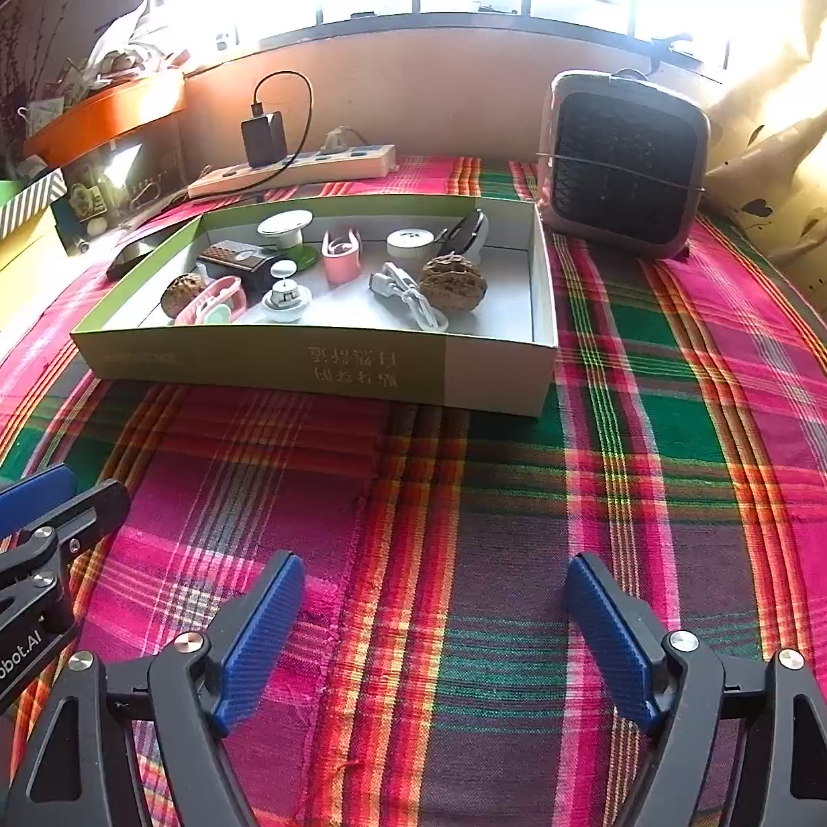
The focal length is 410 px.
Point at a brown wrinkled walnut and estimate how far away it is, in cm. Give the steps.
Pixel: (452, 283)
Edge pixels: (418, 282), (487, 282)
Size in the image = 487 - 418 = 69 px
Actual size ≈ 3.2 cm
Depth = focal length * actual size / size in the image = 410 * 3.2 / 69 = 19.0 cm
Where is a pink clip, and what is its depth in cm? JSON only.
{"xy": [224, 292], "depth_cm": 18.7}
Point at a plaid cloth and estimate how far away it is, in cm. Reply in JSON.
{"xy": [709, 444], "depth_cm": 14.9}
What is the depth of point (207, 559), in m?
0.122
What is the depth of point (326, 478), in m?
0.141
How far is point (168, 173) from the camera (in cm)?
43.8
